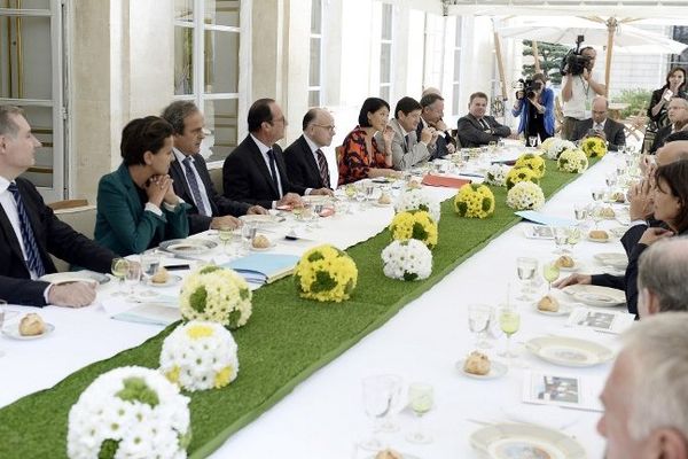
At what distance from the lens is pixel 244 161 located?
17.9 feet

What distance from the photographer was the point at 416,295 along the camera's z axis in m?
3.12

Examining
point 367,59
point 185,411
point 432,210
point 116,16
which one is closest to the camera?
point 185,411

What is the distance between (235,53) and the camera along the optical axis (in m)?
8.59

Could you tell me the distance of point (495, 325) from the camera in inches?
101

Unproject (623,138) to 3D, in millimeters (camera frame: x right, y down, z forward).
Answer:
(3077, -1004, 9648)

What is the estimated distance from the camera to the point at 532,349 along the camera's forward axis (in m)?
2.50

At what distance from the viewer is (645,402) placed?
1.08 metres

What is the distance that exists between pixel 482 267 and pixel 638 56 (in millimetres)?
18891

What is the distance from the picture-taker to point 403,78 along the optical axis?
13117 mm

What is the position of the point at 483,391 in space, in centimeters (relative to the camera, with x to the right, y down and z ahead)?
(35, 41, 221)

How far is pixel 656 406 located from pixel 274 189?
4.65 meters

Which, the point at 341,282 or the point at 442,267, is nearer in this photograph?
the point at 341,282

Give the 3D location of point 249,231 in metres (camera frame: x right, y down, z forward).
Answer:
(-0.41, 0.01, 3.78)

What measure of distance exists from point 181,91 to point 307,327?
5.42 metres

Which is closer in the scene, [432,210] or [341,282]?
[341,282]

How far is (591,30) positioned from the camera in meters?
13.6

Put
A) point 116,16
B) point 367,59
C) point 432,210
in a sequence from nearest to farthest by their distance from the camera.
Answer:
point 432,210
point 116,16
point 367,59

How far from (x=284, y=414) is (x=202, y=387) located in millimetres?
217

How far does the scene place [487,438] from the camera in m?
1.88

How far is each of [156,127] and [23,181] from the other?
0.65 metres

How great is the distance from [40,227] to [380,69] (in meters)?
9.62
